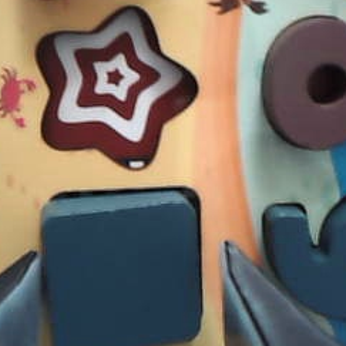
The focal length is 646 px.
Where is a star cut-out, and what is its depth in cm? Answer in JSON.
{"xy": [117, 87], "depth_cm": 14.2}
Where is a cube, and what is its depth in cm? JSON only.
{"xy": [123, 271], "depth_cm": 12.3}
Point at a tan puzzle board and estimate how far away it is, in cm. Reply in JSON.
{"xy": [12, 165], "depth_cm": 14.1}
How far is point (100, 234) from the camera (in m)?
0.122
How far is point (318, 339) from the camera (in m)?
0.076
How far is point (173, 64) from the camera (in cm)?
14.2
